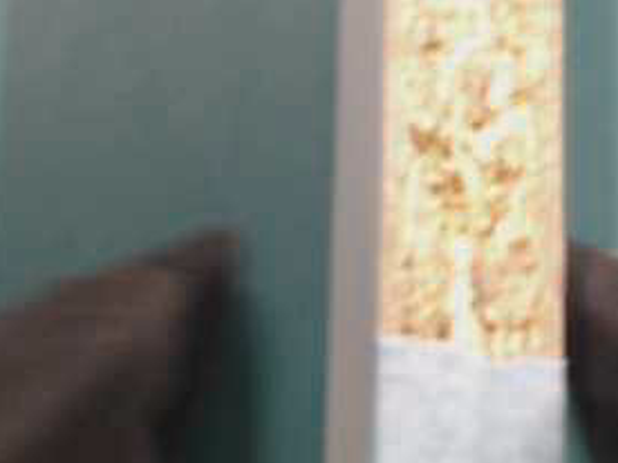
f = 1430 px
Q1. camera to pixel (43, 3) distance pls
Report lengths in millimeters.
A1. 180 millimeters

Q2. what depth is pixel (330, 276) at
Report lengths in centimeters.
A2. 17.5 centimeters

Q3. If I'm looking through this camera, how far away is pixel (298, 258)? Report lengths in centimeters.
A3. 17.6 centimeters

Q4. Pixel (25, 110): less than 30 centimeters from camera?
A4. yes

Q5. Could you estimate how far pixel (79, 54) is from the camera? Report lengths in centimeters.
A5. 17.9 centimeters

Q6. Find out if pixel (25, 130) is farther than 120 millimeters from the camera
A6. yes

